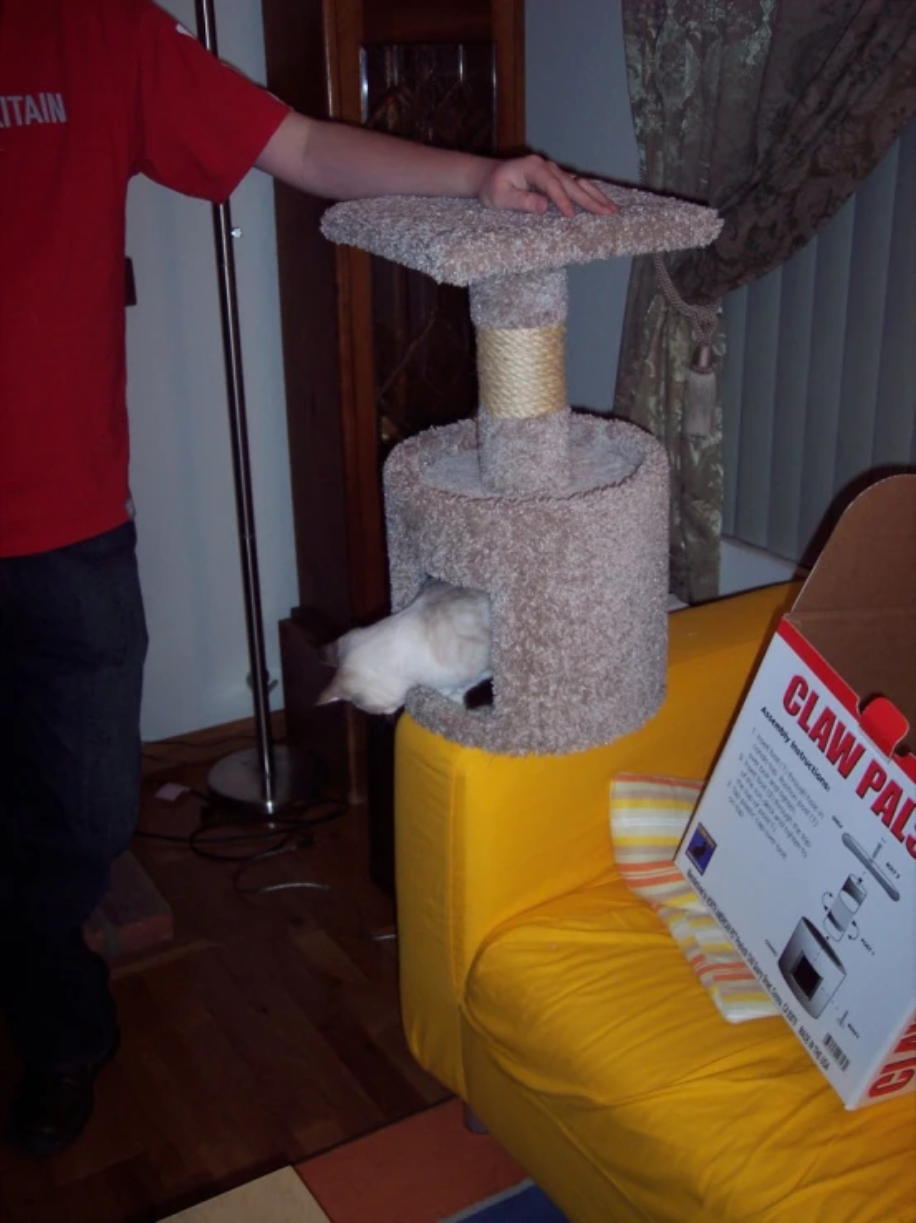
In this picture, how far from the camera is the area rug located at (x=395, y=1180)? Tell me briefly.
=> Approximately 228 cm.
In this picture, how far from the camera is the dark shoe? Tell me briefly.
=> Approximately 241 cm.
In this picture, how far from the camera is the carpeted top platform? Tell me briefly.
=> Approximately 193 cm.
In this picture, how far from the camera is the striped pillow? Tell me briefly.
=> Approximately 214 cm.
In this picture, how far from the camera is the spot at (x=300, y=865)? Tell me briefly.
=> Approximately 298 cm.
